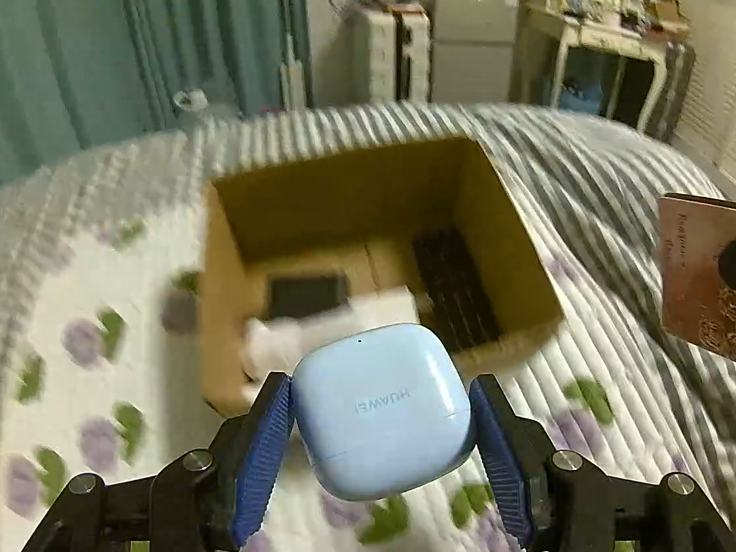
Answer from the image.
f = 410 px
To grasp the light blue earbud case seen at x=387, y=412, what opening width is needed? 4.6 cm.
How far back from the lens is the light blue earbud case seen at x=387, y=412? 10.2 cm.
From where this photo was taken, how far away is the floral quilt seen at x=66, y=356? 27.3 cm.
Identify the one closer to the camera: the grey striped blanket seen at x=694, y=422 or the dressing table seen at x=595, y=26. The grey striped blanket.
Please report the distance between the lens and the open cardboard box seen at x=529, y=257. 26.1 cm.
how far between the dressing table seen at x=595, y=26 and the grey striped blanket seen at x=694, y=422 191.1 cm.
